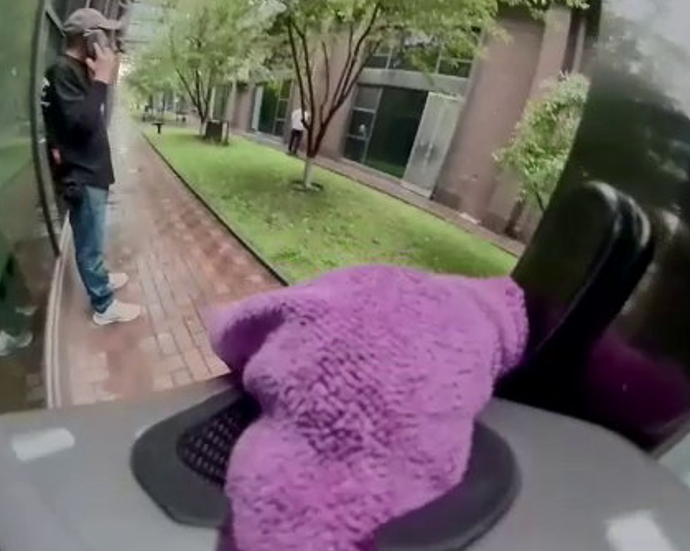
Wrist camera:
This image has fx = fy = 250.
Prompt: What is the depth value of the spot at (280,181)? Tell me briefly.
Response: Estimated at 4.09m.

Prompt: farther from camera: the spot at (229,221) or the spot at (526,170)? Answer in a sentence.
Response: The spot at (229,221), it's more distant.

Prompt: distance camera the spot at (188,277)
Tell me briefly.
Response: Roughly 1.73m from the viewpoint.

Prompt: Who is nearer to the camera, the spot at (542,143) or the spot at (504,83)? Tell me briefly.
Response: The spot at (542,143), it seems.

Prompt: If you stretched a string from the spot at (542,143) straight to the spot at (504,83), how long would it be? Tell me briefly.
Response: Somewhere around 4.15m.

Prompt: How far is the spot at (381,219) from me, looking through this camera? Tell me briefly.
Response: Somewhere near 3.66m.

Prompt: The spot at (381,219) from the spot at (188,277), distance? Tell me briefly.
Response: Close to 2.77m.

